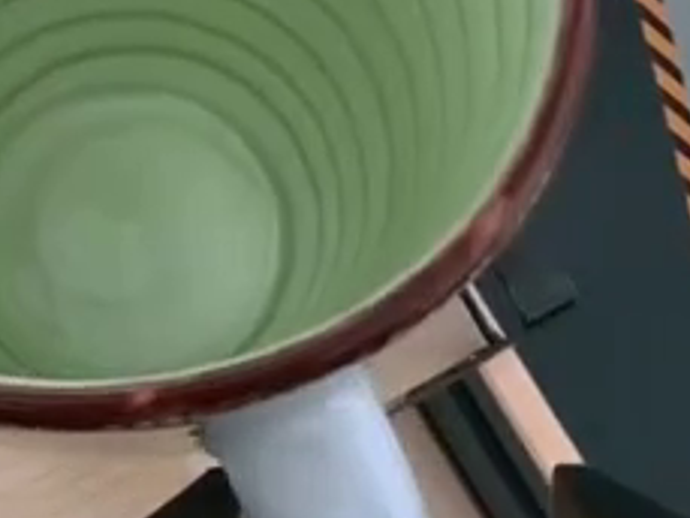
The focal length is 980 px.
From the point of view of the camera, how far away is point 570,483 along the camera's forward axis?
0.328 ft

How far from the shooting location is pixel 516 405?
1.053ft

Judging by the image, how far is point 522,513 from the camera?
0.31 m

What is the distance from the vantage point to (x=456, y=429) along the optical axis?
1.026 feet

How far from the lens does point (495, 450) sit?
1.026ft

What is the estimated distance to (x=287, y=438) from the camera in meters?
0.10

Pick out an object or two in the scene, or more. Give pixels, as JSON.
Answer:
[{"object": "green mug", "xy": [40, 88]}]
